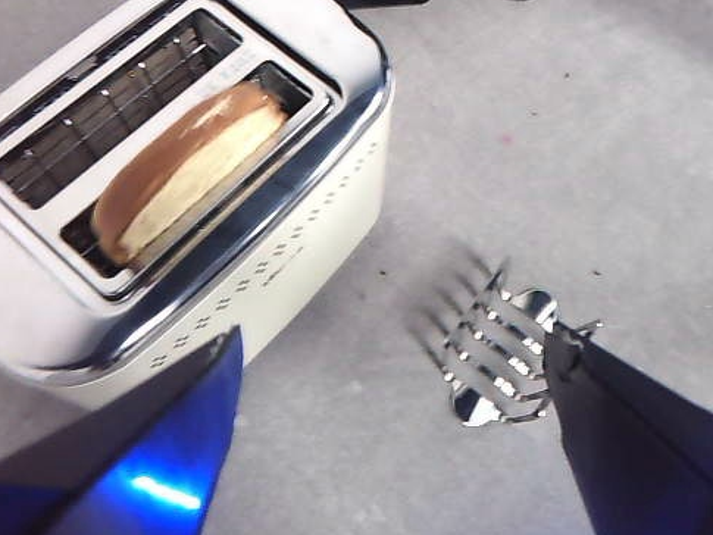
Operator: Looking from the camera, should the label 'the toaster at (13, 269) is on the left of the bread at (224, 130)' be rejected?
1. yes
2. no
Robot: 2
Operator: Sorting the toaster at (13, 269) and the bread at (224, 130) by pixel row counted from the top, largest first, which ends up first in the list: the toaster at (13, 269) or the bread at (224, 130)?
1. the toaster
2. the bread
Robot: 1
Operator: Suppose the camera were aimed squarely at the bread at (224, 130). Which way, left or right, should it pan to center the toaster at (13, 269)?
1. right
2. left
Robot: 2
